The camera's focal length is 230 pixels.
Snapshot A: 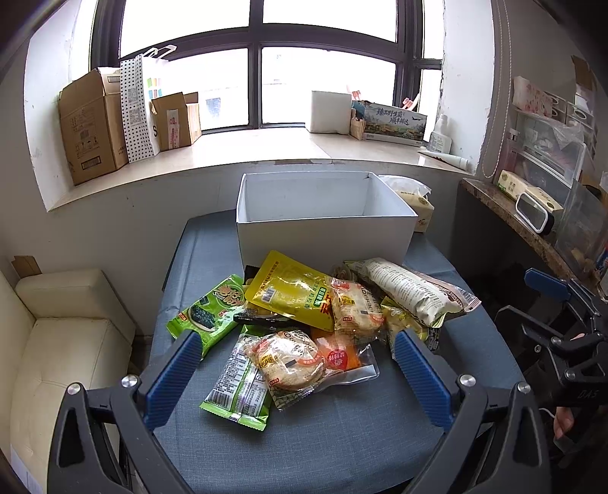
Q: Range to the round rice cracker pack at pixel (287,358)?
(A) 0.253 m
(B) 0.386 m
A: A
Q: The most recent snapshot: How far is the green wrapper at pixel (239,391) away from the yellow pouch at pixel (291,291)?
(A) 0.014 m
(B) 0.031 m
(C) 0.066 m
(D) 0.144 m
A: D
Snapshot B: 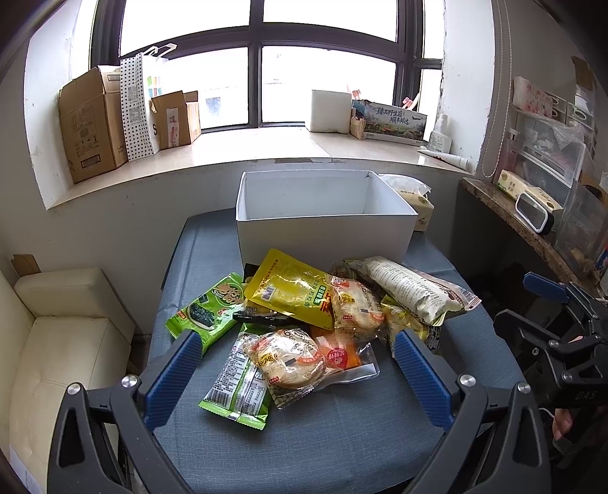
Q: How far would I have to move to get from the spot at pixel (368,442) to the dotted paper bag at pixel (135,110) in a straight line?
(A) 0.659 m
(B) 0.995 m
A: B
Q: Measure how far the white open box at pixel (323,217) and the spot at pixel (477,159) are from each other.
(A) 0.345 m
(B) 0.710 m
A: B
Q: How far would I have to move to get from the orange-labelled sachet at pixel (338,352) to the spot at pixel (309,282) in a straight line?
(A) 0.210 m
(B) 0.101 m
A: B
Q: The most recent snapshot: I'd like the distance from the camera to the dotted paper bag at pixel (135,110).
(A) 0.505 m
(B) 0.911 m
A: A
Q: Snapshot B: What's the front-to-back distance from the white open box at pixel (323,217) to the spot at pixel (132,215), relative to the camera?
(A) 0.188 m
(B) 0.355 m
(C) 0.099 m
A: A
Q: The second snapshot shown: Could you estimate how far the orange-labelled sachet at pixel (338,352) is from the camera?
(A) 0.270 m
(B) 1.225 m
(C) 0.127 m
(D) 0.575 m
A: A
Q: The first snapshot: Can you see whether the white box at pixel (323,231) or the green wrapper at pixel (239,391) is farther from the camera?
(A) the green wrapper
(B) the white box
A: B
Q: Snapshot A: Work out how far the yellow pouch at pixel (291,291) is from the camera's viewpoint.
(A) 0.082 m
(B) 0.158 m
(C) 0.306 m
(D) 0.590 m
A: C
